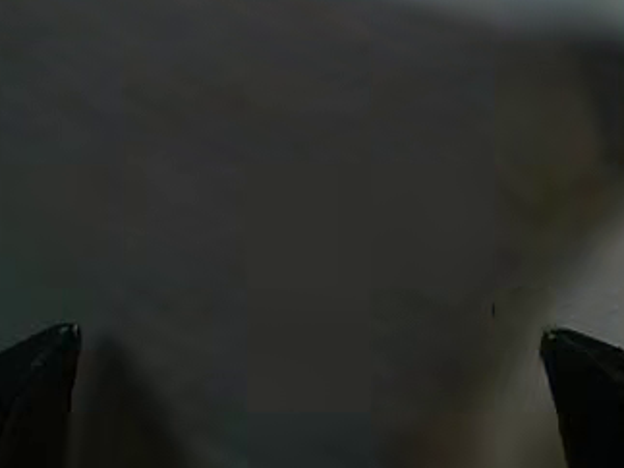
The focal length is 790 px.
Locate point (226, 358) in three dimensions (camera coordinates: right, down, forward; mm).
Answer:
(-13, 19, 116)

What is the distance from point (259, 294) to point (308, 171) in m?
0.029

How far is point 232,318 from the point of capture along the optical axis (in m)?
0.120

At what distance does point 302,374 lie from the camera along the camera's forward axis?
11.6cm

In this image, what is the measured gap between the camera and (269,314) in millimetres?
121

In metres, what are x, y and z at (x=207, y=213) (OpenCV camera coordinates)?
(-0.018, -0.003, 0.130)

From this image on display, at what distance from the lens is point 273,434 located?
0.110m

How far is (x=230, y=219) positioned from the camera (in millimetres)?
130

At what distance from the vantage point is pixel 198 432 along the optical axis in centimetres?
10.9

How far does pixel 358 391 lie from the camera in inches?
4.54

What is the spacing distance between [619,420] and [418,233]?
5.5cm

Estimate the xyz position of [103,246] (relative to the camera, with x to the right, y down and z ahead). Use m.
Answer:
(-0.034, 0.002, 0.124)

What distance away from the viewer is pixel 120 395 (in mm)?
111

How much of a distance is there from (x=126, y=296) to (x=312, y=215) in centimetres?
3.5

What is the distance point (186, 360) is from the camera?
0.115 m
